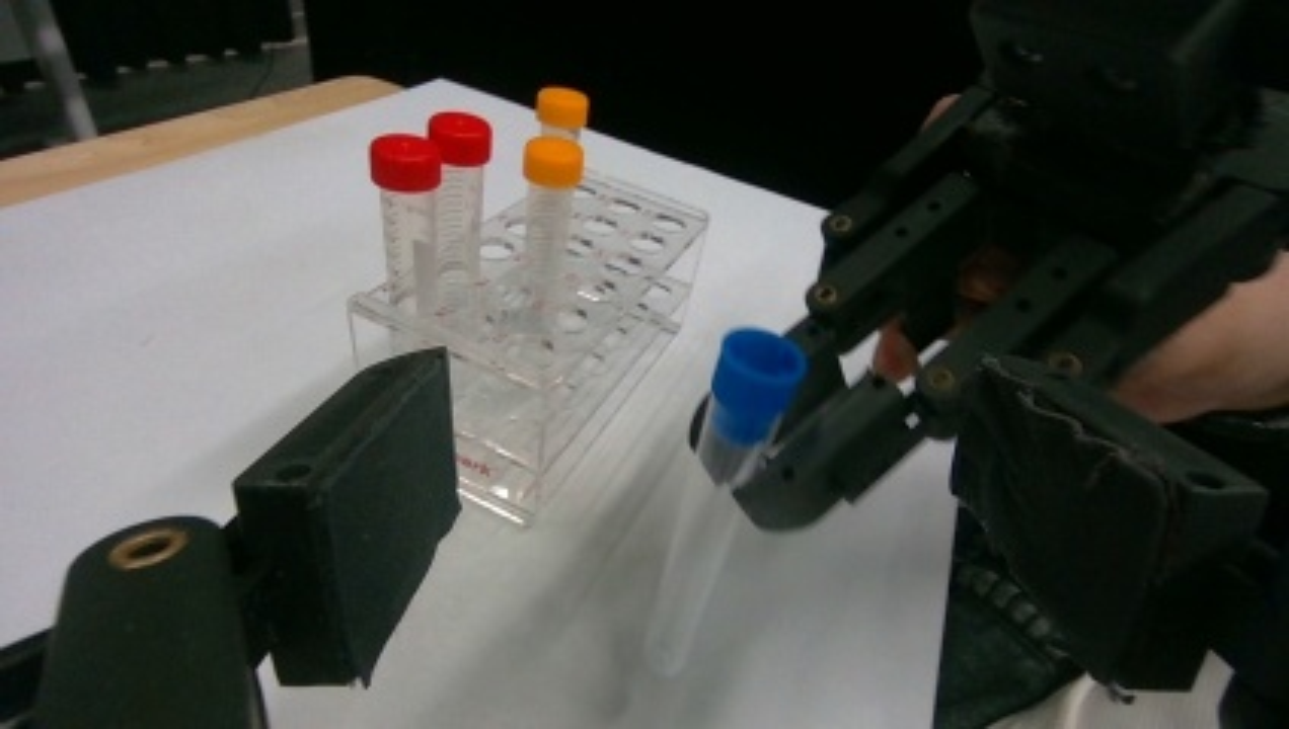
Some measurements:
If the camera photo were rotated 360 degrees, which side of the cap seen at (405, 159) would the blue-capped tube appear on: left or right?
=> right
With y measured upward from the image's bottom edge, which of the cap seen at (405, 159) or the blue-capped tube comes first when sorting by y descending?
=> the cap
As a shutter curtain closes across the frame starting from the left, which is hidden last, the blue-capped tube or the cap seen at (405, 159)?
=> the blue-capped tube
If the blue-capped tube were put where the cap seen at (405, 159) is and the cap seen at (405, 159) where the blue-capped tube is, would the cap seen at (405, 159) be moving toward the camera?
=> yes
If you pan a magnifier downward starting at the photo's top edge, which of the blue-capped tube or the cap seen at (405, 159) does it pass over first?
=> the cap
